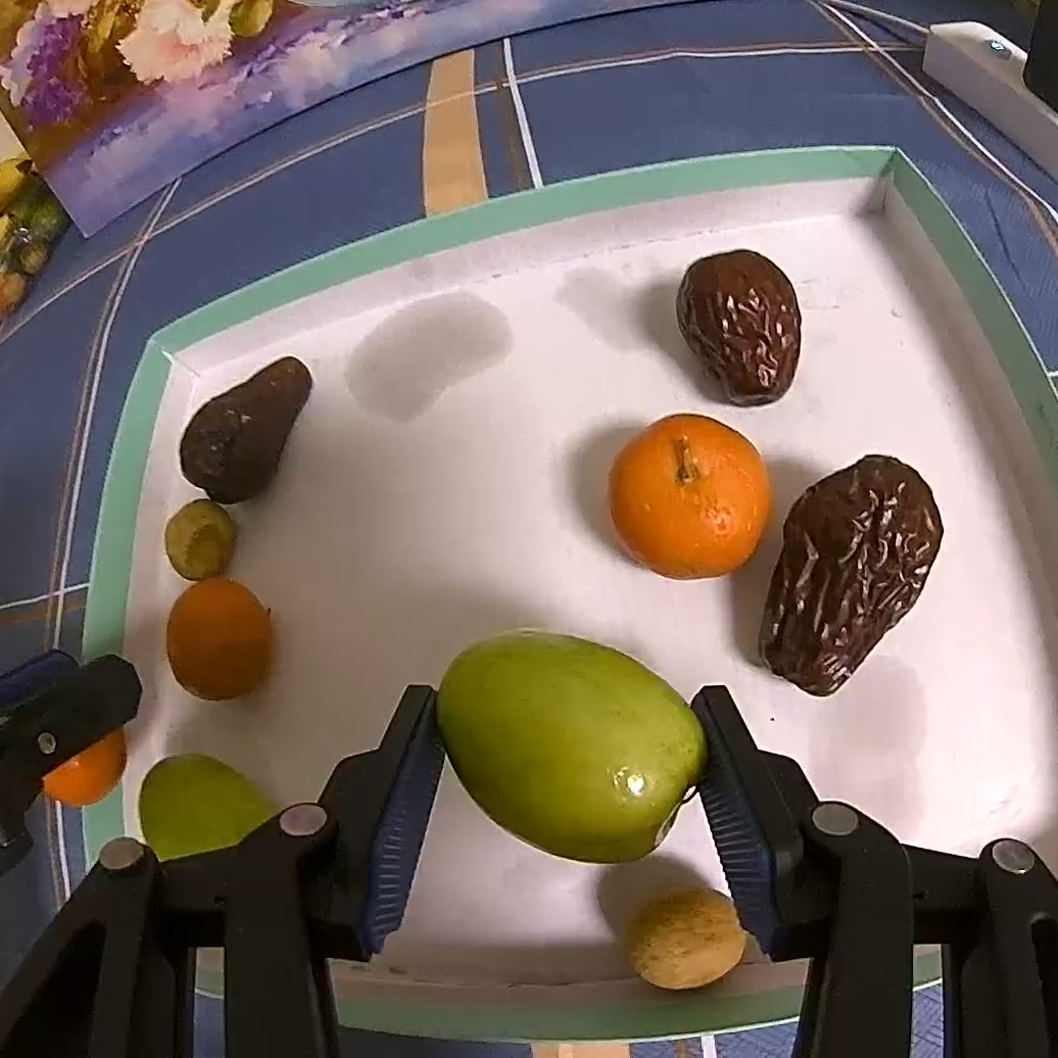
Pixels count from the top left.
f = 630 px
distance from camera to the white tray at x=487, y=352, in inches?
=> 7.7 inches
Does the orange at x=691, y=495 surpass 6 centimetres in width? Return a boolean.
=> false
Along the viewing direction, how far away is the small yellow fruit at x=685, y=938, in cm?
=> 11.2 centimetres
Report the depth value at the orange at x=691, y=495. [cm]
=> 13.3 centimetres
